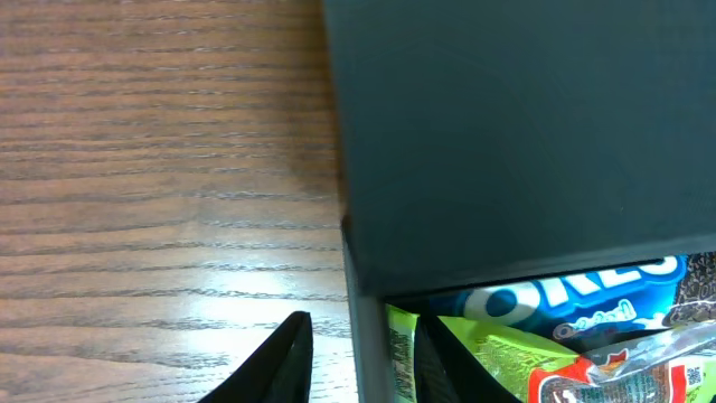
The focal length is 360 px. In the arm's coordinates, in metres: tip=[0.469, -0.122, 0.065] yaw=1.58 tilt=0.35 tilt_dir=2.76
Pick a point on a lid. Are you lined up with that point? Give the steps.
Lid: at (526, 106)
Spot straight below the gripper: (337, 255)
Gap right in the image ≈ 0.047 m
Gap up in the image ≈ 0.060 m
Image right, in the arm's axes = (cos(yaw), sin(yaw)) = (cos(1.58), sin(1.58)) = (-0.009, 1.000)
Image up, in the arm's axes = (-sin(yaw), cos(yaw)) = (-1.000, -0.009)
Move = gap right · image right + gap up · image up = 0.047 · (-0.009, 1.000) + 0.060 · (-1.000, -0.009) = (-0.060, 0.046) m
New position = tip + move = (0.469, -0.122) + (-0.060, 0.046) = (0.409, -0.076) m
Distance to move = √((-0.060)² + 0.046²) = 0.076 m
Lined up (within 0.02 m)? 0.076 ≥ 0.02, so no
